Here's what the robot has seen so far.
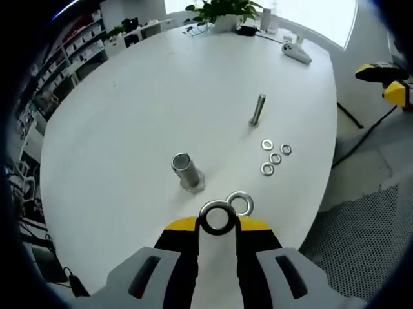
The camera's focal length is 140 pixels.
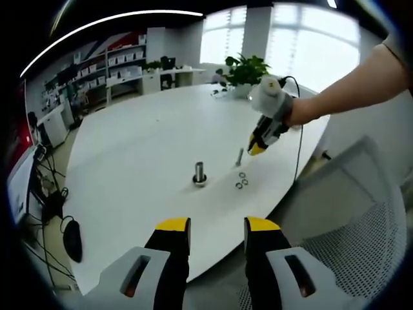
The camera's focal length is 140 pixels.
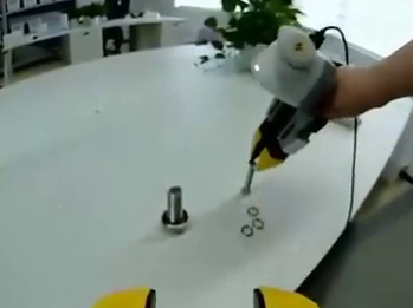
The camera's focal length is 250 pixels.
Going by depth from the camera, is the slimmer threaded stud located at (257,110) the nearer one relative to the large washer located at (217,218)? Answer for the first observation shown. Nope.
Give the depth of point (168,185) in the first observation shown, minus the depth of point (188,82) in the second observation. -306.9 cm.
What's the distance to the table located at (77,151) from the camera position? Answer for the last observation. 46.1 cm.
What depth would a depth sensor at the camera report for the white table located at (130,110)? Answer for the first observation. 24.2 cm.
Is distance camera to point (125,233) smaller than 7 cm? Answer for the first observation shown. Nope.
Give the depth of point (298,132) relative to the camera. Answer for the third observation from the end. 21.1 cm.
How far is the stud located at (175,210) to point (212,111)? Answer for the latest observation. 39.0 cm.
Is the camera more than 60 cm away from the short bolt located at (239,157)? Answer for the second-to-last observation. Nope.
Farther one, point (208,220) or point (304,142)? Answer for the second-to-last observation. Point (304,142).
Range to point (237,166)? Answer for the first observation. 18.4 cm.
